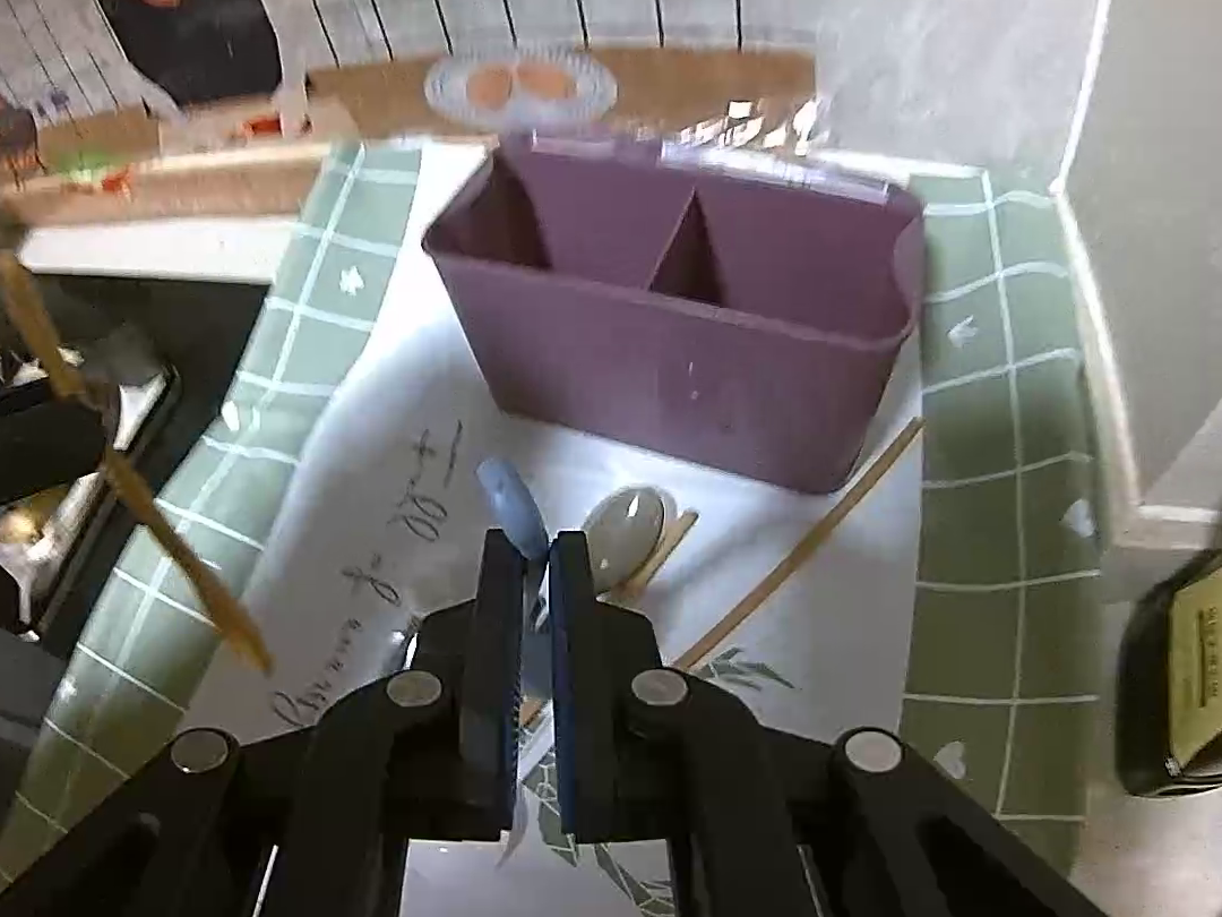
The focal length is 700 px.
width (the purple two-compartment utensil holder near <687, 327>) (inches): 5.1
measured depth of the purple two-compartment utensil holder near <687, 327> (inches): 9.2
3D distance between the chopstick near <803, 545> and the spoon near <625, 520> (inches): 3.0
